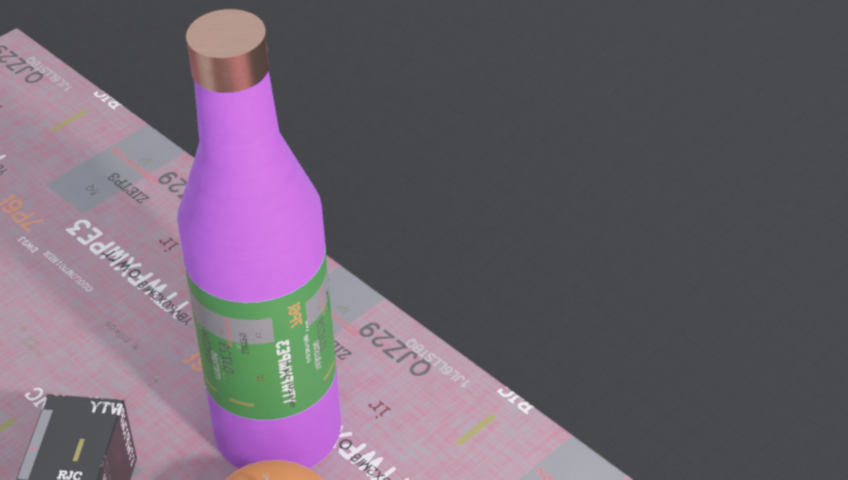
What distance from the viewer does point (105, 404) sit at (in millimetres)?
796

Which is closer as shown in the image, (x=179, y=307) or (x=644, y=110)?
(x=179, y=307)

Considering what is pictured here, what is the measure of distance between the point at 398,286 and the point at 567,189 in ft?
0.824

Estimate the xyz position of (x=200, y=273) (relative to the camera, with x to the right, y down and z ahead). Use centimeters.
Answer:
(-9.2, 1.4, 73.8)

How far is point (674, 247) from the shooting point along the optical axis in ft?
6.689

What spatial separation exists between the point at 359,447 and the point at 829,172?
140.1 centimetres

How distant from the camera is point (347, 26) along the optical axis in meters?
2.352

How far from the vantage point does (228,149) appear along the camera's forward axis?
70.0 cm

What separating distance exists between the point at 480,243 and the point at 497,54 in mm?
348

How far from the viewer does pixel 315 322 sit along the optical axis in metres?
0.766

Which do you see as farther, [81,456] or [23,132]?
[23,132]

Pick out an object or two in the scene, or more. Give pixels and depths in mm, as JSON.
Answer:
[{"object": "bottle", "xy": [255, 259], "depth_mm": 722}]

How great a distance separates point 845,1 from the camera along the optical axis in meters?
2.360

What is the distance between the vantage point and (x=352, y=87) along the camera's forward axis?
2261 mm

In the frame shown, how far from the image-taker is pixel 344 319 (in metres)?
0.888

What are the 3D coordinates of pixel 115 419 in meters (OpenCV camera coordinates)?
(-0.136, 0.079, 0.790)

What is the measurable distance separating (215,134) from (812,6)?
1780 mm

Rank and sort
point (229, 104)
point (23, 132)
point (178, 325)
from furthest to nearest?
1. point (23, 132)
2. point (178, 325)
3. point (229, 104)
